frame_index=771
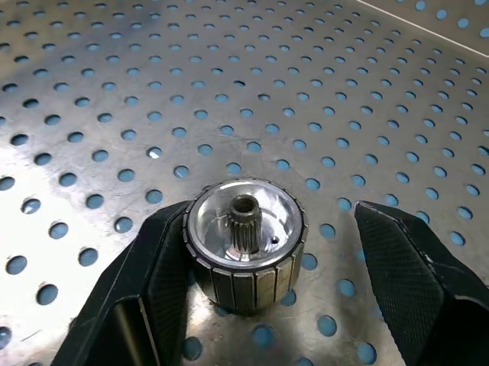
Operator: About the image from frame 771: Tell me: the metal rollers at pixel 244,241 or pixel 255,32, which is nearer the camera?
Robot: Closer: the metal rollers at pixel 244,241
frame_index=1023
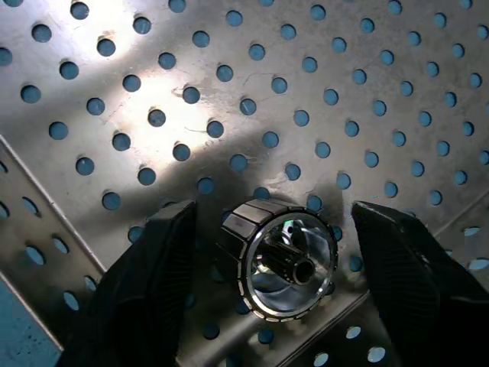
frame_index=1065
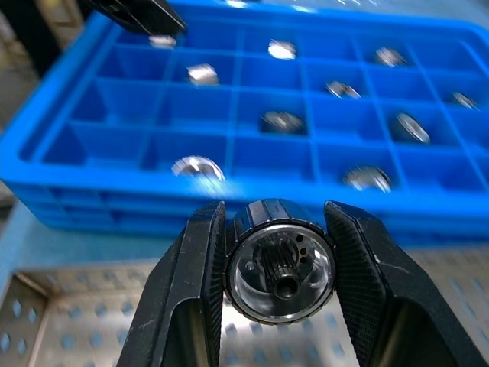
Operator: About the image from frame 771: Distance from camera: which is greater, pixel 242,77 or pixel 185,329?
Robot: Pixel 242,77, I'd say.
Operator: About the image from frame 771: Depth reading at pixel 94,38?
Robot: 0.163 m, roughly.
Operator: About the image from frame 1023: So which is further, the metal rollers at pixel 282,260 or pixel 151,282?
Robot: Farther: the metal rollers at pixel 282,260
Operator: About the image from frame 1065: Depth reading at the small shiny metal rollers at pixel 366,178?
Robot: Its depth is about 0.198 m.
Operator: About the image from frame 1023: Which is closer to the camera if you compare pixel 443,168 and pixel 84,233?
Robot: The nearer one is pixel 84,233.
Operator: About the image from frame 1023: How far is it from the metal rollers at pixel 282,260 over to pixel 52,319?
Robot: Roughly 0.073 m in a straight line.
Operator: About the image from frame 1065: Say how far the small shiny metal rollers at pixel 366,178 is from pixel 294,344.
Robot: Best guess: 0.112 m.
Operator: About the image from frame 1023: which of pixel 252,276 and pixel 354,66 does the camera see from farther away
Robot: Pixel 354,66 is further away.
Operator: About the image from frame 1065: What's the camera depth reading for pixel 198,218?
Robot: Its depth is about 0.081 m.
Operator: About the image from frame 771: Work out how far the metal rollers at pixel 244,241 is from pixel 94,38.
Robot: Estimated: 0.149 m.
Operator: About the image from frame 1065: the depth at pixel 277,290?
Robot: Somewhere near 0.079 m.
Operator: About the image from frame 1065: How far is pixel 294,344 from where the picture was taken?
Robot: Estimated at 0.162 m.
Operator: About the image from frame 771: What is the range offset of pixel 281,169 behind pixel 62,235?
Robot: Around 0.027 m, I think.
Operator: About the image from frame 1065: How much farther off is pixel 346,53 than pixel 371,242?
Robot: It's 0.219 m deeper.
